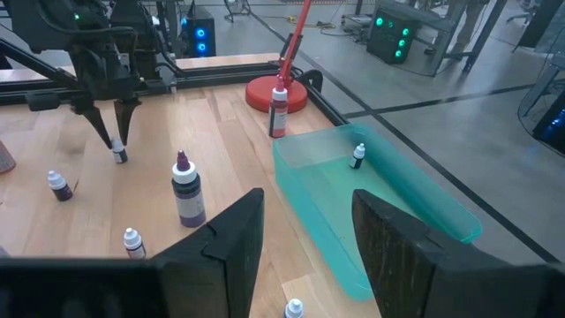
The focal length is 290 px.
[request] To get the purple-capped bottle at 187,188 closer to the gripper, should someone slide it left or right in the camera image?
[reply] Right
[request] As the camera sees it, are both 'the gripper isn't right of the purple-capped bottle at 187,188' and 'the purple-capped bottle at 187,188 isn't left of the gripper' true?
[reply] No
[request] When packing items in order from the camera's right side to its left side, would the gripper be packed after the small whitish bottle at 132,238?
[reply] No
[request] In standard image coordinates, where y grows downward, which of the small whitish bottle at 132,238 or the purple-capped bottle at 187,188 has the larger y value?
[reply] The small whitish bottle
